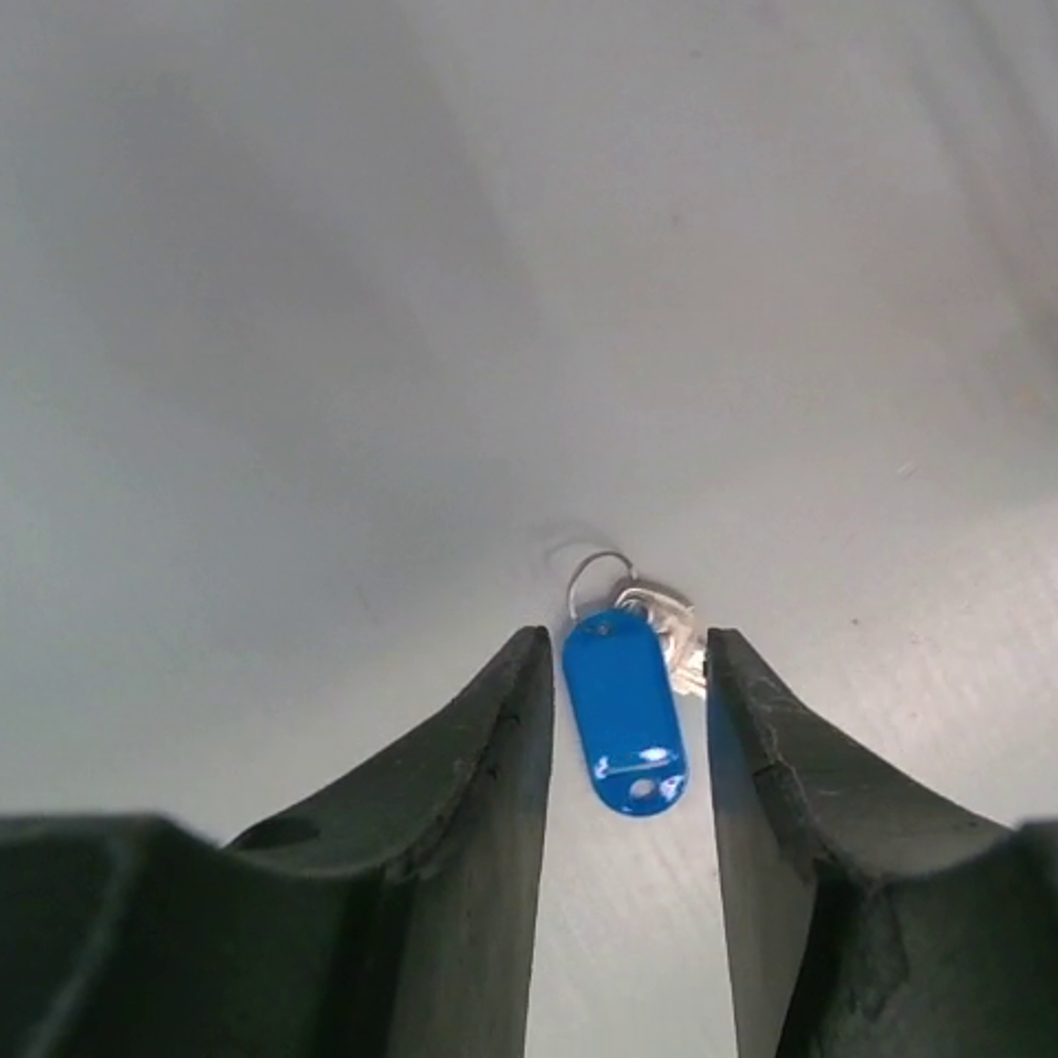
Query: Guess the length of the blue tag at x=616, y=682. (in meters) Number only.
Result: 0.047
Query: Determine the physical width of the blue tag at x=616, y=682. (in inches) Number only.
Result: 0.8
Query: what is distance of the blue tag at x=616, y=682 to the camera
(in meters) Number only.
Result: 0.206
